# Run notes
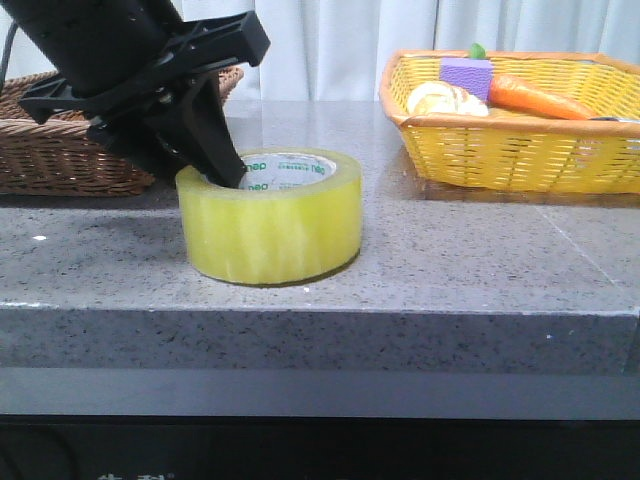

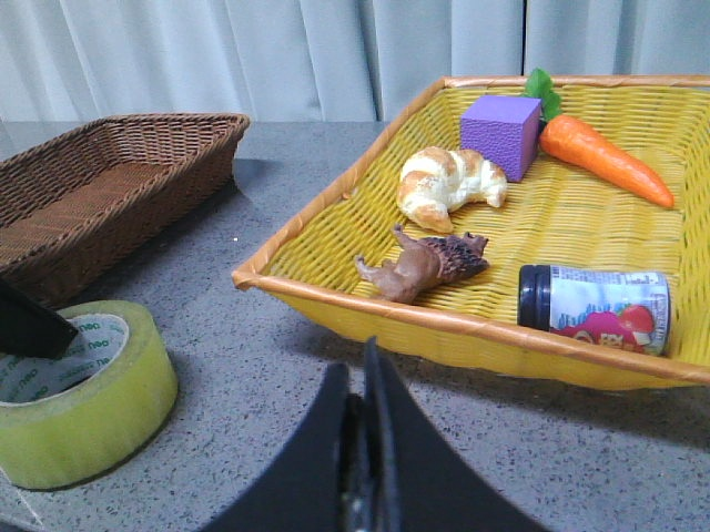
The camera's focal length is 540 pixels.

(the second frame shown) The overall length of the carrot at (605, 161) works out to 12.5 centimeters.
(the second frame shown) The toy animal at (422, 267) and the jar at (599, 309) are 11.7 centimeters apart.
